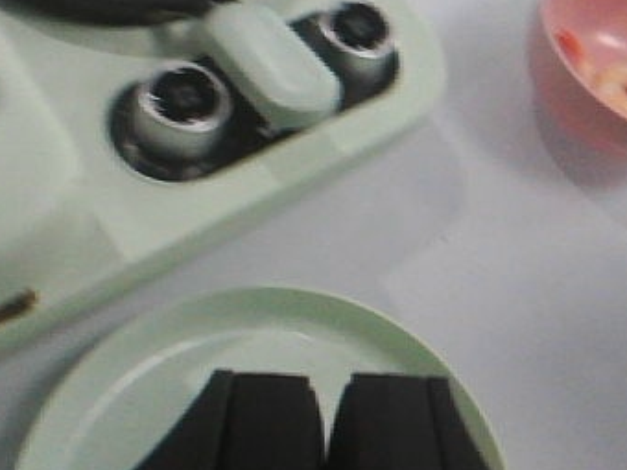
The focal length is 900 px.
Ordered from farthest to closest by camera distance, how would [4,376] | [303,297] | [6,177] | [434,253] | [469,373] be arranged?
1. [434,253]
2. [469,373]
3. [303,297]
4. [4,376]
5. [6,177]

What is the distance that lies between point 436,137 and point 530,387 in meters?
0.14

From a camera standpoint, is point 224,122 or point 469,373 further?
point 469,373

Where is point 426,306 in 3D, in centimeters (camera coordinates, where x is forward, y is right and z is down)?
(41.3, 5.2, 3.3)

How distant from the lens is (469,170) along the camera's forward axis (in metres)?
0.46

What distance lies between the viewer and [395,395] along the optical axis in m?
0.11

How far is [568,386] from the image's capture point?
1.352 feet

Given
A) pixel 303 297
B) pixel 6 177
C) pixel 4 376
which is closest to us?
pixel 6 177

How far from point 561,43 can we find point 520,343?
17.9cm

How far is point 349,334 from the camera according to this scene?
0.38m

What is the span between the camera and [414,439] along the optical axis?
0.10 metres

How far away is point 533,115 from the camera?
0.49 m

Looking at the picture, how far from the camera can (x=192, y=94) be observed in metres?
0.34

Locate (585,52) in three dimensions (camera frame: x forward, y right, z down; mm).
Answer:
(503, 152, -102)

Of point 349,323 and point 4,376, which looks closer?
point 4,376

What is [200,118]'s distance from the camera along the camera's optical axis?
0.33 meters

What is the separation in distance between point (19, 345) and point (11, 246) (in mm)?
78

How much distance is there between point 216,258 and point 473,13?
0.752 feet

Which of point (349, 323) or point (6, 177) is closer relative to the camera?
point (6, 177)

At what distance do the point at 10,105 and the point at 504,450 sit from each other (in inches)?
9.71

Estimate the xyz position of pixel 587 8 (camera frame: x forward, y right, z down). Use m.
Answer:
(0.501, 0.152, -0.126)

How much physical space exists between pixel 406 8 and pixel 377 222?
3.96 inches

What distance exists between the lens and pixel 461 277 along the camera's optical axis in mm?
427
